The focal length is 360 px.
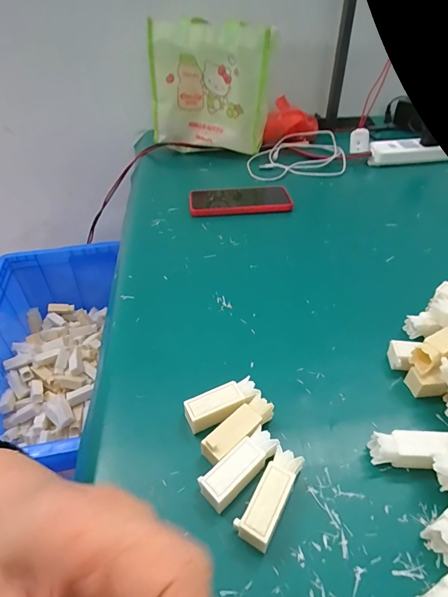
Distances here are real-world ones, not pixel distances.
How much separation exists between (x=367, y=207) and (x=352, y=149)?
119mm

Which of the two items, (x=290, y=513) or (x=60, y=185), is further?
(x=60, y=185)

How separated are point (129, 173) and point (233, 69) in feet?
1.04

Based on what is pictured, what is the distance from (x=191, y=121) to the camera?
75.1 cm

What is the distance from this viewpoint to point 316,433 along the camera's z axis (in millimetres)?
287

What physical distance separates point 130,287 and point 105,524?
13.55 inches

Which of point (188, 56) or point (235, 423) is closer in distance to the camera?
point (235, 423)

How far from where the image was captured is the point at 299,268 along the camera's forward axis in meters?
0.46

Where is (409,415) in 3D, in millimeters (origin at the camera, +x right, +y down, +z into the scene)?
(155, 98, 300)

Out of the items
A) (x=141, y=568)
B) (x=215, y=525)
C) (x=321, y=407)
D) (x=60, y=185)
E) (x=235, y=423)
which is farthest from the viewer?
(x=60, y=185)

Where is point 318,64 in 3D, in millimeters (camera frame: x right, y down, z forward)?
(227, -564, 864)

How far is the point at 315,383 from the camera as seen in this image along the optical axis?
12.74 inches

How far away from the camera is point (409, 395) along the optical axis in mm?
315

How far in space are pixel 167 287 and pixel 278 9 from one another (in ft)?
2.24

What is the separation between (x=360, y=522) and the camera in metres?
0.24

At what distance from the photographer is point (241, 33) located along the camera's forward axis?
0.60 metres

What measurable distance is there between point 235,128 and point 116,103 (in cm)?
27.9

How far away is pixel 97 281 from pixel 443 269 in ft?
2.48

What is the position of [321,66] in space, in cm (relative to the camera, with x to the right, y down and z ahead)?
(23.4, -56.1, 86.7)

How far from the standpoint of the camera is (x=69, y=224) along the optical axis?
4.036ft

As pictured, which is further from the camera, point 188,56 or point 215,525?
point 188,56

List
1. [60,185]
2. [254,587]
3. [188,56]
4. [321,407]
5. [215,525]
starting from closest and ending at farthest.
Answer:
1. [254,587]
2. [215,525]
3. [321,407]
4. [188,56]
5. [60,185]

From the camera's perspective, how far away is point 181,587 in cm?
9.5
